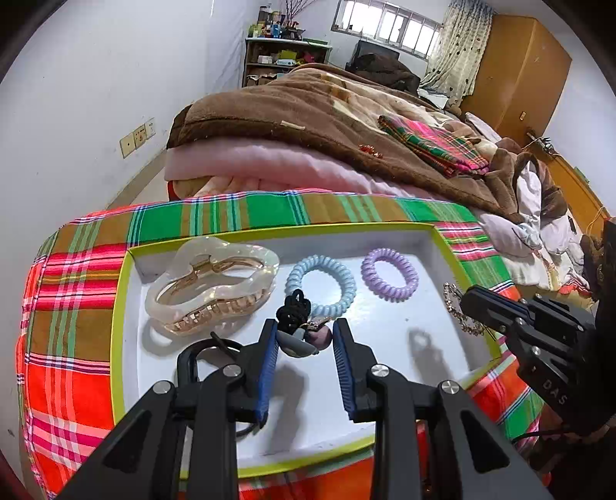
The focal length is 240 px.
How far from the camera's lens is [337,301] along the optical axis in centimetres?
18.2

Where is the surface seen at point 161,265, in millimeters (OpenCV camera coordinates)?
(-111, 1, 160)

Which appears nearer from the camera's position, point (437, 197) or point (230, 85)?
point (437, 197)

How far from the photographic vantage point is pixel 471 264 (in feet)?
0.801

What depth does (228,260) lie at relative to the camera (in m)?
0.148

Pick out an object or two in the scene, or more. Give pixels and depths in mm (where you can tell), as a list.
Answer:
- purple coil hair tie (389, 274)
- black knotted cord (295, 310)
- wooden wardrobe (516, 65)
- blue coil hair tie (322, 285)
- shelf (285, 57)
- brown blanket (308, 115): 387 mm

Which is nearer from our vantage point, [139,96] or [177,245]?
[177,245]

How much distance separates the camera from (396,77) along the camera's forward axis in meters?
1.491

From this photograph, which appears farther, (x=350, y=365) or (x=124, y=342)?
(x=124, y=342)

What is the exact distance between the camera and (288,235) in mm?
180

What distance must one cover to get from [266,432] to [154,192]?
1169 mm

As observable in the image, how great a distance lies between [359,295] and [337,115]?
0.463 m

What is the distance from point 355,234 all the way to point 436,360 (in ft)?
0.427

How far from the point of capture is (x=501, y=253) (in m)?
0.455

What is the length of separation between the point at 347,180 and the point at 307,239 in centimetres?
22.6

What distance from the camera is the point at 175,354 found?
0.448 feet

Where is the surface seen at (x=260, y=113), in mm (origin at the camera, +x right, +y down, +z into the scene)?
(-74, -256, 336)

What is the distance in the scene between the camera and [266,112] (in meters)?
0.342
